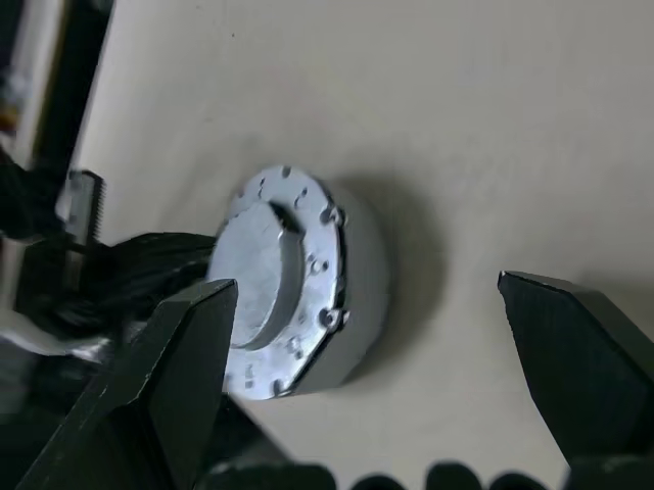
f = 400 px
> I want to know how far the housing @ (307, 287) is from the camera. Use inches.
5.7
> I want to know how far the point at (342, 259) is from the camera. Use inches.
5.4
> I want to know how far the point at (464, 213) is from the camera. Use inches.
5.6
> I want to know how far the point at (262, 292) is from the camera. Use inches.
5.8
